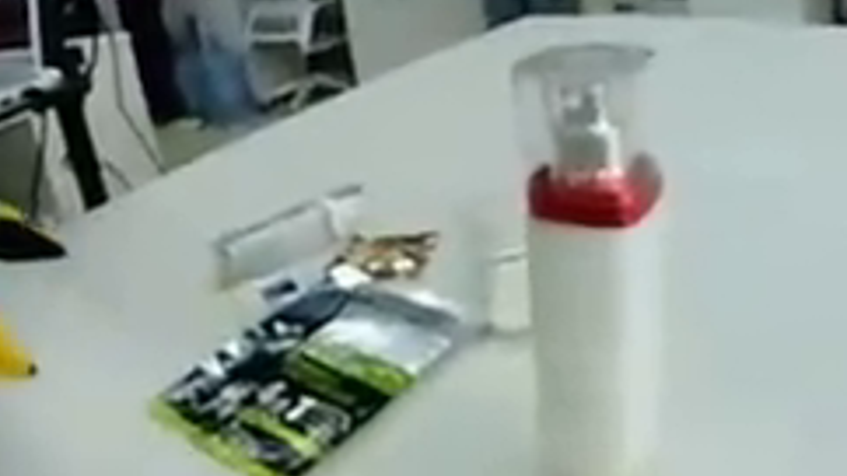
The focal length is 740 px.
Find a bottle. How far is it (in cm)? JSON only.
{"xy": [600, 183], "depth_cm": 21.3}
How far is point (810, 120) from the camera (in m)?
0.591
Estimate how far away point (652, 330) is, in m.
0.234
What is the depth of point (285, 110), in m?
3.610
